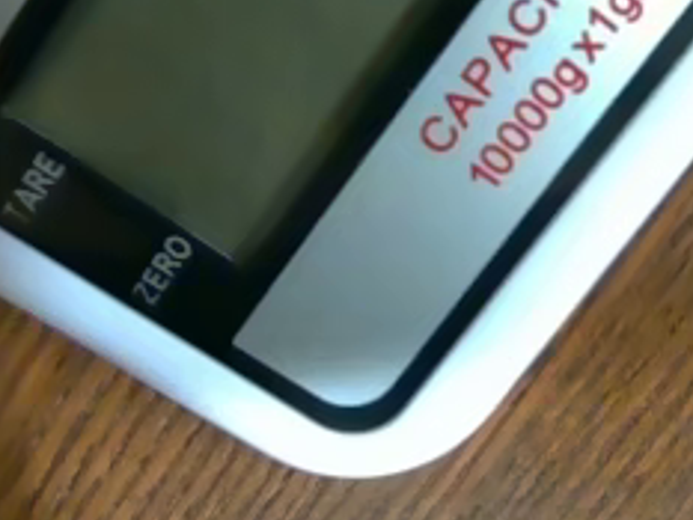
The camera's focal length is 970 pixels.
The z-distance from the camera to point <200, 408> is 0.08m.
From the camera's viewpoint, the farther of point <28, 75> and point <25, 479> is point <25, 479>.
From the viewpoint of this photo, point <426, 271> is 0.07m away.
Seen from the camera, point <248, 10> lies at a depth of 0.07m.
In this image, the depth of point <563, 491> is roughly 0.09m.
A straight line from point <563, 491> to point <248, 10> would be 0.06m long.
